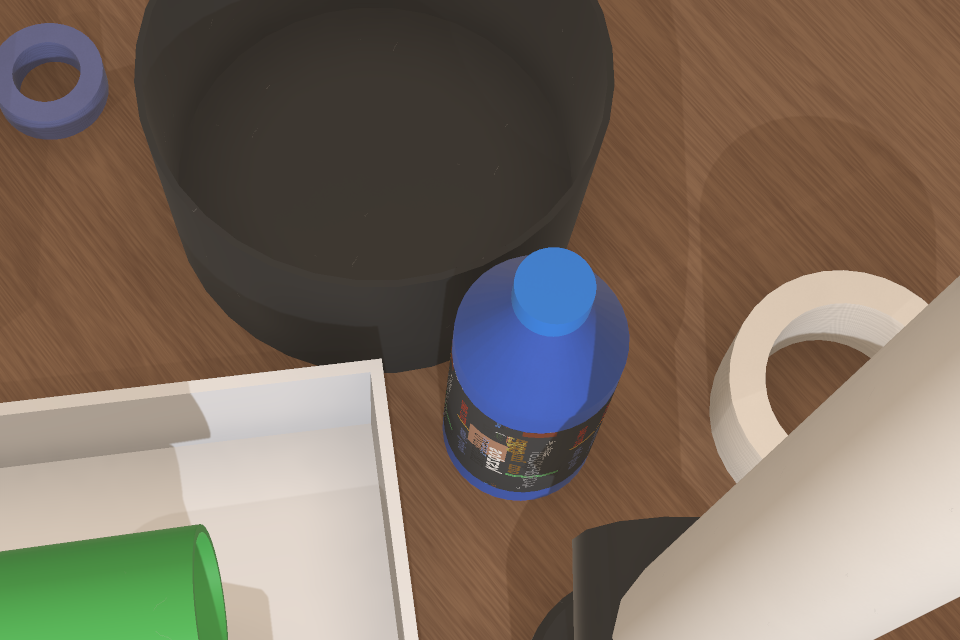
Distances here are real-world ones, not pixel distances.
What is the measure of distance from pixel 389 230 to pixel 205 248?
116 millimetres

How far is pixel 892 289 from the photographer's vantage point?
0.77 metres

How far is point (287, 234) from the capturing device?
806 mm

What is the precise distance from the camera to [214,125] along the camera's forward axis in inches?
32.43

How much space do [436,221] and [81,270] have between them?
0.17 m

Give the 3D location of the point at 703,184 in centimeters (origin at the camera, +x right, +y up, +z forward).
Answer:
(10.8, 6.6, 83.2)

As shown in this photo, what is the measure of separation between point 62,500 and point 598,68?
30.2cm

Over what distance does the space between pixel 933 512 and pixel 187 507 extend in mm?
466

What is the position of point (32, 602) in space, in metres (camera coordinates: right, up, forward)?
(-0.162, -0.102, 0.619)

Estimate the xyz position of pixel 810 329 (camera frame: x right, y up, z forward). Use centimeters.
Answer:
(15.2, -0.4, 79.1)

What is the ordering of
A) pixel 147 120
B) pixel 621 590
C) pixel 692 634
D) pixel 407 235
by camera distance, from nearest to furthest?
pixel 692 634, pixel 621 590, pixel 147 120, pixel 407 235

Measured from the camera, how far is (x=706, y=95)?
2.787ft

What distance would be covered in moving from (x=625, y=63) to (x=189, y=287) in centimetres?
24.3

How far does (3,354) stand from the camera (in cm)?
78.2

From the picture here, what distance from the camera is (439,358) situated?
78.3 centimetres

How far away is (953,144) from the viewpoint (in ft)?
2.78

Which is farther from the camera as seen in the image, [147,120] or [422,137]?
[422,137]

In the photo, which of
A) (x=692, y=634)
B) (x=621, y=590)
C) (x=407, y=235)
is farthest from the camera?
(x=407, y=235)

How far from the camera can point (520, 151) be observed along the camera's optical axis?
82.8cm

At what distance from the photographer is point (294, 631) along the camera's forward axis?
0.74 m

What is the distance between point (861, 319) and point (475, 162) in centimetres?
19.7

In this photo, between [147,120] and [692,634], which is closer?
[692,634]

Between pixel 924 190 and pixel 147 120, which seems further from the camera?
pixel 924 190
